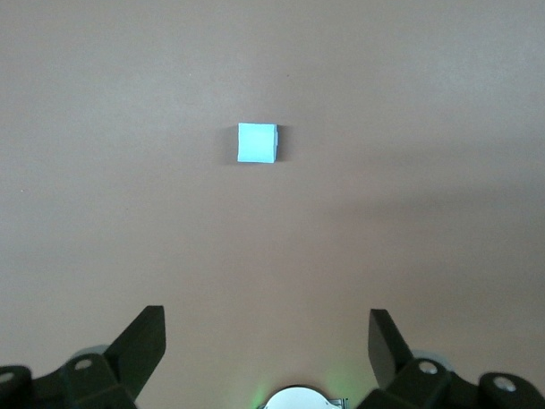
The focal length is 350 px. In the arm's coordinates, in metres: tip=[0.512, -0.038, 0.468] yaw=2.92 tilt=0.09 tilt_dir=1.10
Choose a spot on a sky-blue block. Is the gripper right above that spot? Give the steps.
Sky-blue block: pixel (257, 136)
Going straight down, the gripper lands at: (289, 187)
Gap right in the image ≈ -0.047 m
Gap up in the image ≈ 0.092 m
Image right, in the arm's axes = (cos(yaw), sin(yaw)) = (cos(2.92), sin(2.92)) = (-0.976, 0.220)
Image up, in the arm's axes = (-sin(yaw), cos(yaw)) = (-0.220, -0.976)
Move = gap right × image right + gap up × image up = -0.047 × (-0.976, 0.220) + 0.092 × (-0.220, -0.976) = (0.026, -0.100) m
Goal = tip + move = (0.512, -0.038) + (0.026, -0.100) = (0.538, -0.138) m
Distance to move = √(0.026² + (-0.100)²) = 0.103 m
Lined up (within 0.02 m)? 0.103 ≥ 0.02, so no
